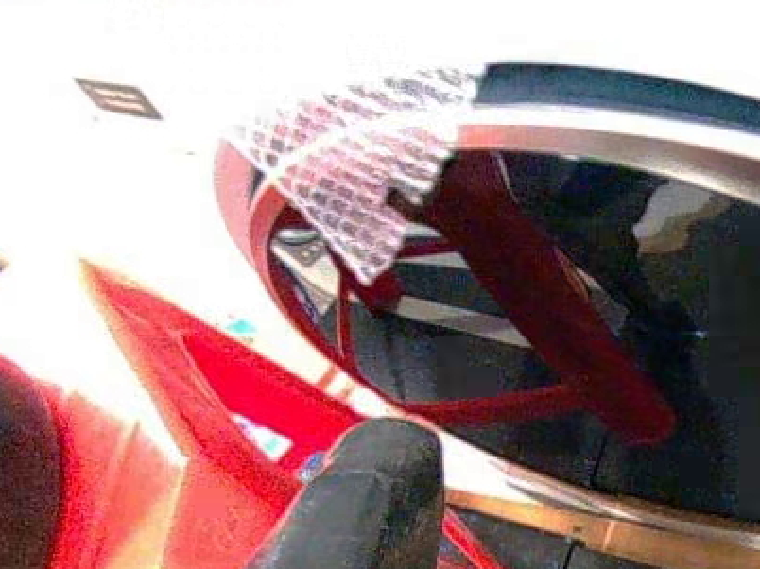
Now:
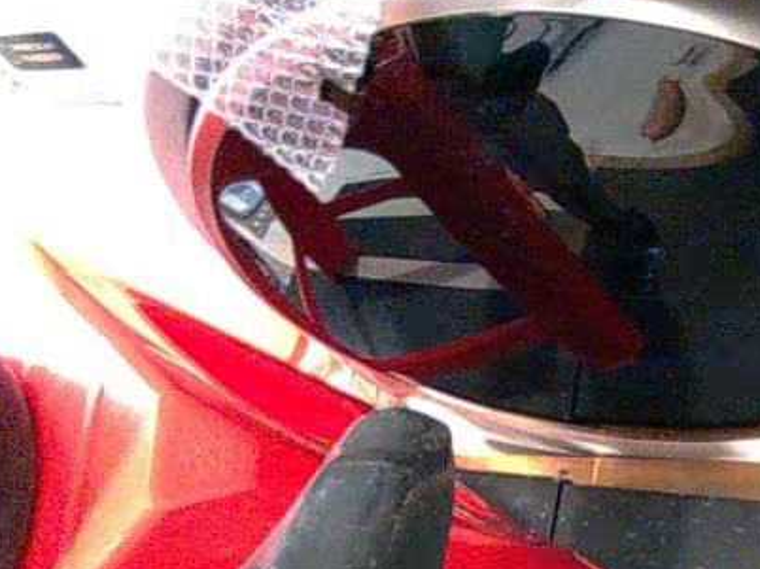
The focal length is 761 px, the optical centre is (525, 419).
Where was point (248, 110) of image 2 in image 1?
[313, 195]
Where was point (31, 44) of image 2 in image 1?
[115, 92]
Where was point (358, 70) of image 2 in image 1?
[426, 186]
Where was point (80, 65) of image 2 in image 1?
[157, 116]
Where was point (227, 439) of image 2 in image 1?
[247, 506]
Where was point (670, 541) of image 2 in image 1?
out of view
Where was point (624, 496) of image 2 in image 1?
out of view
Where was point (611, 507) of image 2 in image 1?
out of view
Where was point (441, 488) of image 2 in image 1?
on the gripper
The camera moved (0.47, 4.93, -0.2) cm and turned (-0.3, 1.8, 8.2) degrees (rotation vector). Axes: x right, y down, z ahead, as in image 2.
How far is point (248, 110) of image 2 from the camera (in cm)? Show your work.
Same point in image 1: (313, 195)
Lens distortion: small
Corrected for the turn = (313, 195) rotated by (0.3, -1.8, -8.2) degrees = (256, 223)
Disparity in y = 223 - 110 = 113 px
Pixels from centre = 223 - 419 = -196 px
Depth = (focal length * move down - pixels from centre * move ahead) / disparity = (761 * 4.93 - (-196) * (-0.2)) / 113 = (3751.73 - 39.2) / 113 = 3712.53 / 113 = 32.9 cm
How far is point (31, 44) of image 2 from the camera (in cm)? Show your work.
Same point in image 1: (115, 92)
Lens distortion: small
Corrected for the turn = (115, 92) rotated by (0.3, -1.8, -8.2) degrees = (39, 146)
Disparity in y = 146 - 44 = 102 px
Pixels from centre = 146 - 419 = -273 px
Depth = (focal length * move down - pixels from centre * move ahead) / disparity = (761 * 4.93 - (-273) * (-0.2)) / 102 = (3751.73 - 54.6) / 102 = 3697.13 / 102 = 36.2 cm
